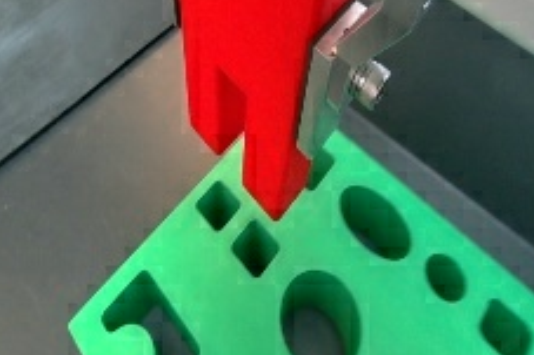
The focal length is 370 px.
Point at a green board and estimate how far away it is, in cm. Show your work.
Pixel: (422, 320)
Endpoints: (107, 283), (518, 283)
Size in pixels = 518 − 107 = 411 px
True size ≈ 28.2 cm
Distance = focal length × true size / size in pixels = 370 × 28.2 / 411 = 25.4 cm
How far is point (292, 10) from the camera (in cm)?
10.7
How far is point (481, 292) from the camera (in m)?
0.244
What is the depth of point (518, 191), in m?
0.305
